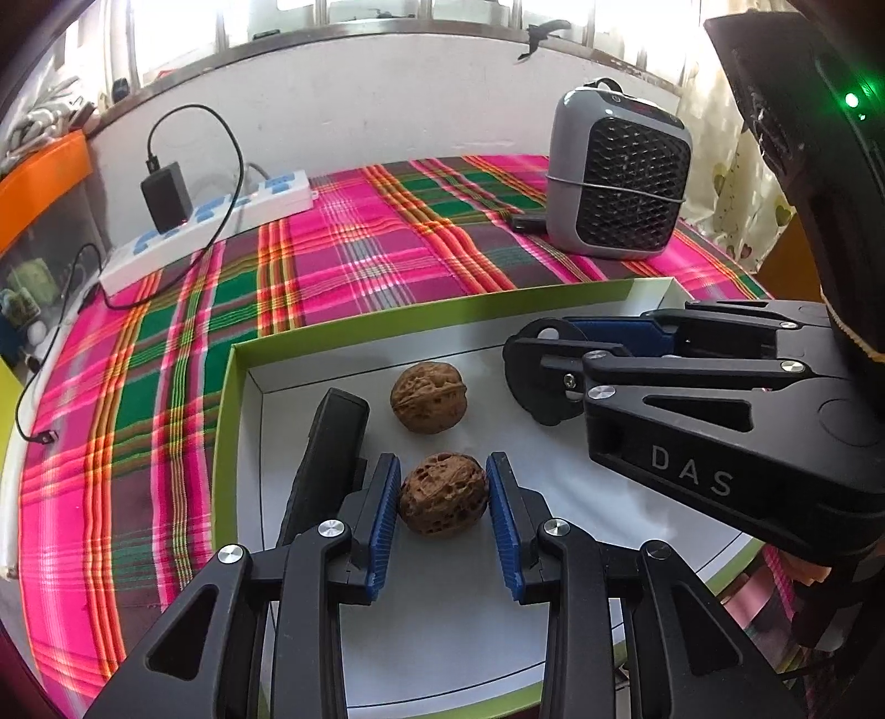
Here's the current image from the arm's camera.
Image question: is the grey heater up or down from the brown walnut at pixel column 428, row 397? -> up
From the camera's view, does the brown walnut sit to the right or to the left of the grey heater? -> left
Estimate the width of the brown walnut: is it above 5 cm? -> nope
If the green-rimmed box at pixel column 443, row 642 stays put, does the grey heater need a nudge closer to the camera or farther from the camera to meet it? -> closer
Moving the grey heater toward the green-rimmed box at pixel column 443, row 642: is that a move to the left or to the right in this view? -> left
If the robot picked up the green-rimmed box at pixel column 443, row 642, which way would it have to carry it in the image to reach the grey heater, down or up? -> up
